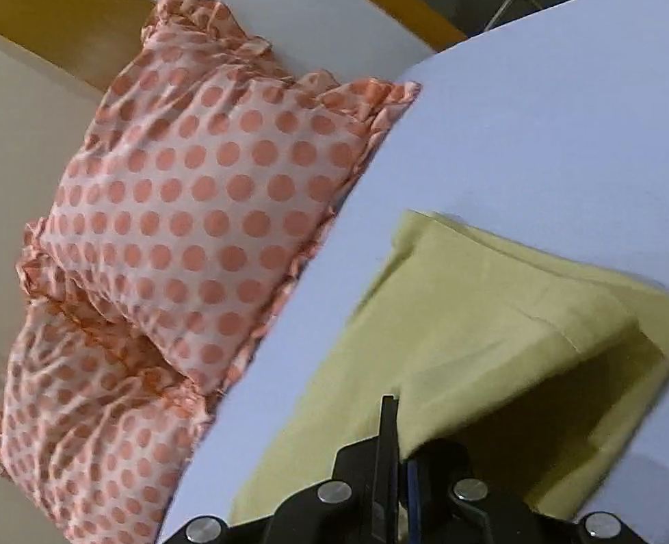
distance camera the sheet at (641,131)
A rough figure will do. Somewhere near 13 cm.
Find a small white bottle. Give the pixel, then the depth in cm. I'd need a view that shows the small white bottle, and this one doesn't.
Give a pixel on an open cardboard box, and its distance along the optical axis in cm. This photo doesn't show any open cardboard box.
